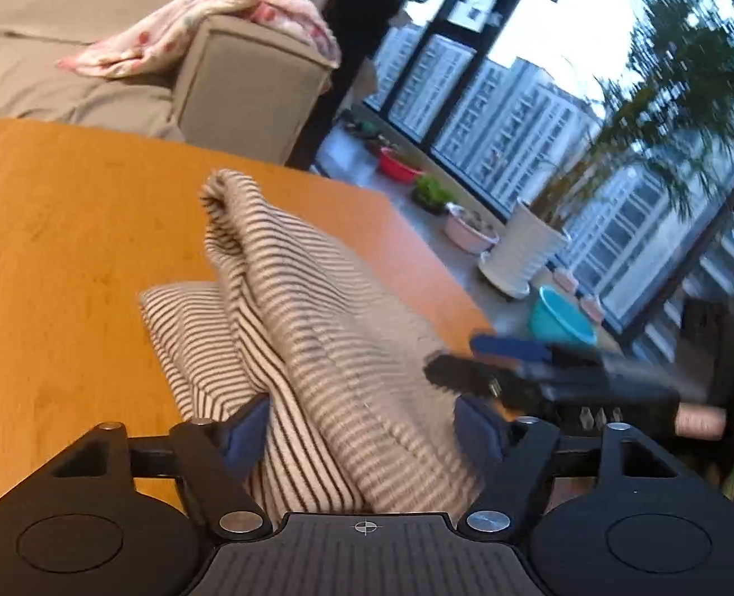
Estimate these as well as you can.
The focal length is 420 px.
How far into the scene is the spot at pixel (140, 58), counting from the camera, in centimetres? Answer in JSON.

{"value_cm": 66.2}

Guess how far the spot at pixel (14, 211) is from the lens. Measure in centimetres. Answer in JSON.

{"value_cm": 21.8}

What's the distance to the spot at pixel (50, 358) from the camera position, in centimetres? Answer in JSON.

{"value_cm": 16.7}

